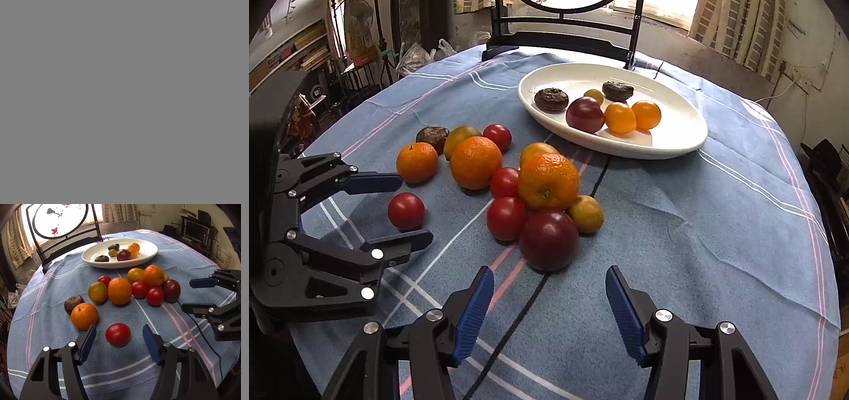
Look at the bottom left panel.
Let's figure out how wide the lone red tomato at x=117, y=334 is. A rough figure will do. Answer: It's about 3 cm across.
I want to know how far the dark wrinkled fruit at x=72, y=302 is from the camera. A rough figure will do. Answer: Close to 15 cm.
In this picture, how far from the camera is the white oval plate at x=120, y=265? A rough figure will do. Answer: About 20 cm from the camera.
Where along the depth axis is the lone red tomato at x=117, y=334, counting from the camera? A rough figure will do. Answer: It's about 10 cm away.
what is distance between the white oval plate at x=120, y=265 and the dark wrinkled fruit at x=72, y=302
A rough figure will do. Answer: Looks like 13 cm.
